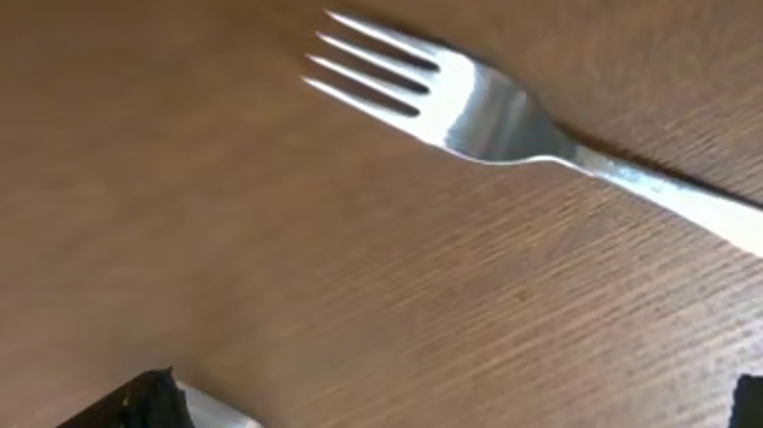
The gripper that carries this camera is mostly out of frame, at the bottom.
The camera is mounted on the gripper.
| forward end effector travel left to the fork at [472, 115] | 0.113m |
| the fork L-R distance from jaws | Right 0.006m |
